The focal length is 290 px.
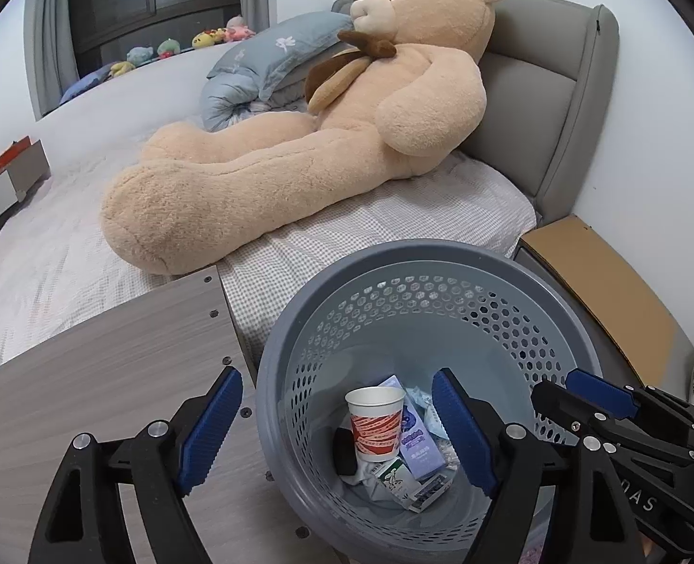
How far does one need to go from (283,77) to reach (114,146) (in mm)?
1068

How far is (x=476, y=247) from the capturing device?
0.25 meters

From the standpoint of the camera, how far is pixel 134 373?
7.43 inches

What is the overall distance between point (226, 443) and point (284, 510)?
59mm

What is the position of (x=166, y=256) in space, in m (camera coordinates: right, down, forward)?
(-0.235, -0.035, 0.329)

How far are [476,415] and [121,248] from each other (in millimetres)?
406

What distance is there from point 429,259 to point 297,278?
21.3 cm

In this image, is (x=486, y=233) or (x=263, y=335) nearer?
(x=263, y=335)

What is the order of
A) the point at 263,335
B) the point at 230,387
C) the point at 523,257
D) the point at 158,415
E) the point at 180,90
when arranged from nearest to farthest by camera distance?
1. the point at 230,387
2. the point at 158,415
3. the point at 263,335
4. the point at 523,257
5. the point at 180,90

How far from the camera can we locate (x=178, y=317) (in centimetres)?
23.2

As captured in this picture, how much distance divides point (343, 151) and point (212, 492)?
508mm

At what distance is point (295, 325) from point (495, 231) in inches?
19.74

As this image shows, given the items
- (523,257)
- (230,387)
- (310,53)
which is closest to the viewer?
(230,387)

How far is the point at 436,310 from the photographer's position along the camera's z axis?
1.002 feet

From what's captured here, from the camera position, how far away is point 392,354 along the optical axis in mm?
359

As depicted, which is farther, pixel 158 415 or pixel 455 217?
pixel 455 217

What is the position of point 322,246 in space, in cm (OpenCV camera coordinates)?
(-3.9, -5.7, 46.2)

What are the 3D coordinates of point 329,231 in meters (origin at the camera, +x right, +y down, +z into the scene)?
(-0.030, -0.086, 0.492)

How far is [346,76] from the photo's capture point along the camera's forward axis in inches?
21.93

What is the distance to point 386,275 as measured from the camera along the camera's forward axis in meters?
0.27

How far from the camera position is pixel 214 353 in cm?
21.0

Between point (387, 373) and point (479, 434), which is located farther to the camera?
point (387, 373)

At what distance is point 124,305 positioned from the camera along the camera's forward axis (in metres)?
0.24
